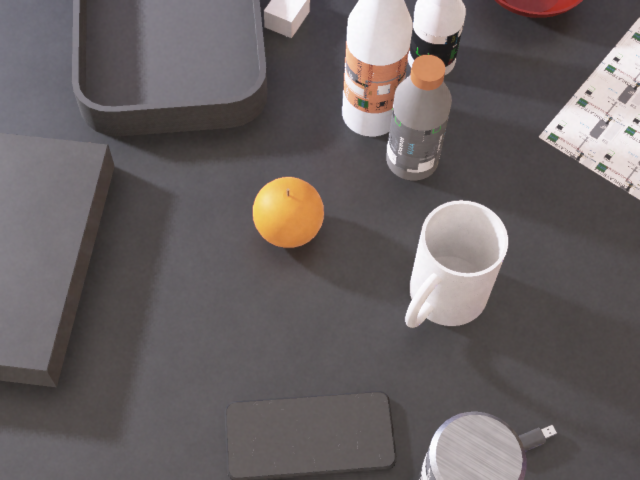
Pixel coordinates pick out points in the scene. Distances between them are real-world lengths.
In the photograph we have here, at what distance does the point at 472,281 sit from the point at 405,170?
183 millimetres

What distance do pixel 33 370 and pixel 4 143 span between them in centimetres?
24.2

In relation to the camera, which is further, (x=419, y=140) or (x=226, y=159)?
(x=226, y=159)

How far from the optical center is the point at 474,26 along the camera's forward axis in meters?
1.100

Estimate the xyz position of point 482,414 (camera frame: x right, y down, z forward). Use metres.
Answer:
(0.126, 0.135, 0.770)

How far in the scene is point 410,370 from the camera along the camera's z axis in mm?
902

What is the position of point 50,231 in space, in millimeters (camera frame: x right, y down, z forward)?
(-250, -8, 920)

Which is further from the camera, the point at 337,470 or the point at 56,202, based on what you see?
the point at 56,202

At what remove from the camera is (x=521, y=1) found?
111.4cm

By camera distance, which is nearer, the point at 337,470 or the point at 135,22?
the point at 337,470

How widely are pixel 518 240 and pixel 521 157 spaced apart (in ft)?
0.321

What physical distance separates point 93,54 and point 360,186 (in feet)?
1.074

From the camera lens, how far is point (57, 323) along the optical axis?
34.48 inches

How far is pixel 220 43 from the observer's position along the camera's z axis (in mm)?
1078

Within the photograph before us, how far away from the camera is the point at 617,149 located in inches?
40.29

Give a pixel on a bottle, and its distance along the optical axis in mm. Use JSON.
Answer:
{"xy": [419, 120], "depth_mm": 912}

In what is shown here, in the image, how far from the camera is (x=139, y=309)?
3.041 feet

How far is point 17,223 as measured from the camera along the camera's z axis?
3.031 feet
